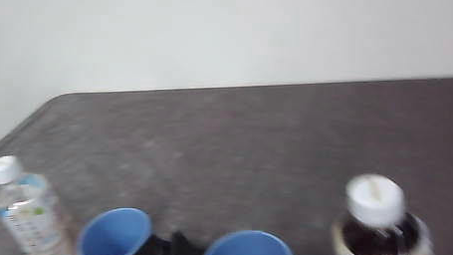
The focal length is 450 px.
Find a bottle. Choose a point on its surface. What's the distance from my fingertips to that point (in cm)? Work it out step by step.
Where the fingertips would meet: pixel (167, 248), depth ~ 12.3 cm
Bottle: pixel (27, 204), depth ~ 47.3 cm
Forward = object depth - fingertip depth = 47.3 - 12.3 = 35.0 cm
Right of the fingertips ~ -14.5 cm
Down from the fingertips ~ 3.7 cm
Total distance = sqrt(forward**2 + right**2 + down**2) = sqrt(35.0**2 + (-14.5)**2 + 3.7**2) = 38.1 cm
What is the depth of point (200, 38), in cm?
87.3
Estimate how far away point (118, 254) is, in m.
0.529
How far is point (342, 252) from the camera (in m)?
0.306
